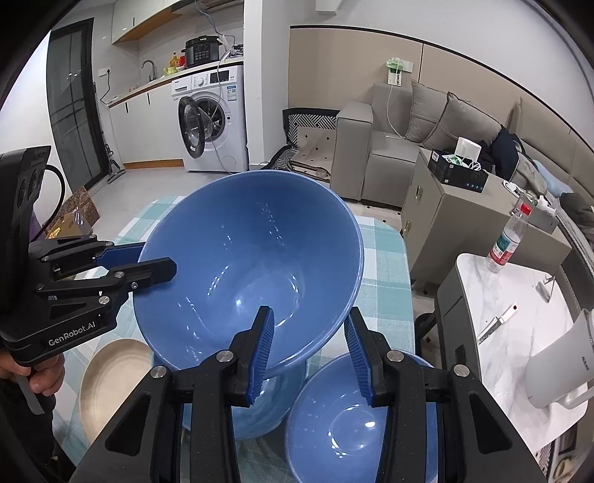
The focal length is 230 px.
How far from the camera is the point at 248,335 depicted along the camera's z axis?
0.092 m

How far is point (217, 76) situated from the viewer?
3.468 feet

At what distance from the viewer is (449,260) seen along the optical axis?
2.231 ft

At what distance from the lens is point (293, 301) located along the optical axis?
0.609 ft

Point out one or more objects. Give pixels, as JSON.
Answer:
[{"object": "beige plate", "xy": [114, 382]}, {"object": "white kettle", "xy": [557, 371]}]

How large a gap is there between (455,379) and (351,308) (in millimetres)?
67

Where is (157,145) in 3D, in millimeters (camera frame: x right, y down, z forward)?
(-1435, -1075, 1633)

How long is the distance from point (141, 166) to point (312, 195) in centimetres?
267.2

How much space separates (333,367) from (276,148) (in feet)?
5.910

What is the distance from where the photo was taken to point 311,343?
0.107 metres

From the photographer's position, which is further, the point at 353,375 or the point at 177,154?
the point at 177,154

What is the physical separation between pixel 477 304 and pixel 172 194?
73.36 inches

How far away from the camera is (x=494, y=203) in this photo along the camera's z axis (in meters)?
0.535

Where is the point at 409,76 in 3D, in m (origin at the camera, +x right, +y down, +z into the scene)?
(0.771, -1.366, 1.183)

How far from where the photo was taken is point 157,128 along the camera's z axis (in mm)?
1496

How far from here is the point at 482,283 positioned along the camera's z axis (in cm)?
48.3

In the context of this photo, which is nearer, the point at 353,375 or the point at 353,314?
the point at 353,314

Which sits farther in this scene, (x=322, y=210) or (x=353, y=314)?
(x=322, y=210)
